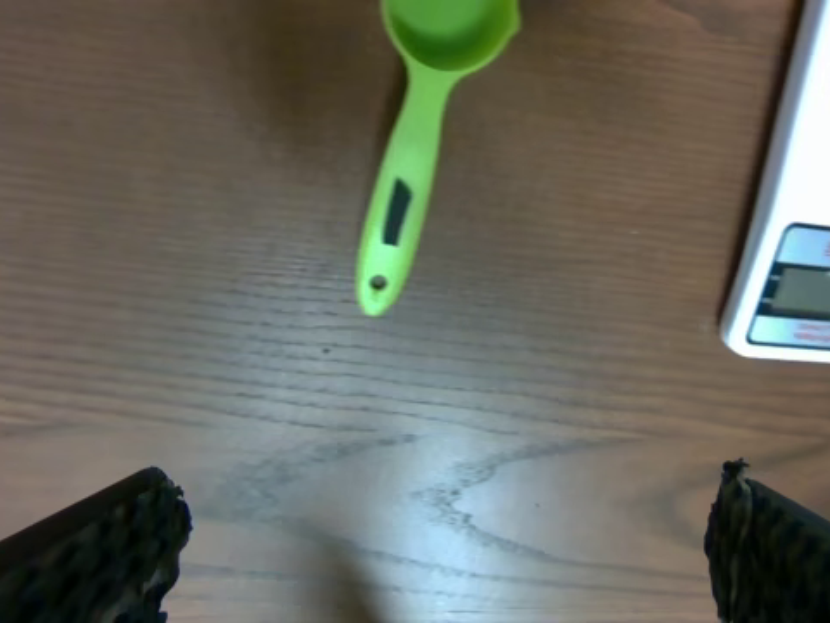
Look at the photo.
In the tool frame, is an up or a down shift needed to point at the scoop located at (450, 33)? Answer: up
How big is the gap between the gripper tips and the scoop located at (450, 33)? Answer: 6.5 inches
